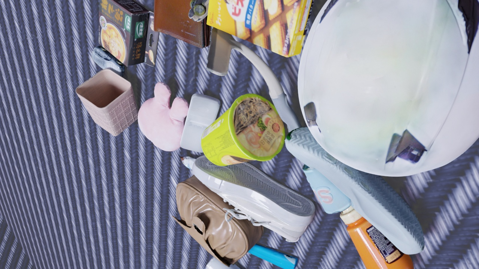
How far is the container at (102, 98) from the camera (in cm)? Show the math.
Opposite edges: (93, 75), (128, 126)
True span across the view ~ 13.7 cm
Span in pixels = sqrt((128 - 93)**2 + (126 - 75)**2) = 62 px
Focal length ~ 340 px
Distance from the camera = focal length * true span / span in pixels = 340 * 13.7 / 62 = 75.1 cm
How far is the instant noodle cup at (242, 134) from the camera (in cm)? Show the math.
Opposite edges: (201, 135), (285, 135)
True span across the view ~ 14.3 cm
Span in pixels = 285 - 201 = 84 px
Distance from the camera = focal length * true span / span in pixels = 340 * 14.3 / 84 = 57.9 cm
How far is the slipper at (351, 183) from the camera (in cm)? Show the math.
Opposite edges: (293, 130), (424, 247)
True span across the view ~ 25.4 cm
Span in pixels = sqrt((424 - 293)**2 + (247 - 130)**2) = 176 px
Distance from the camera = focal length * true span / span in pixels = 340 * 25.4 / 176 = 49.1 cm
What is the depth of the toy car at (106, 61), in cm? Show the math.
Opposite edges: (92, 50), (123, 76)
True span across the view ~ 9.1 cm
Span in pixels = sqrt((123 - 92)**2 + (76 - 50)**2) = 40 px
Distance from the camera = focal length * true span / span in pixels = 340 * 9.1 / 40 = 77.3 cm
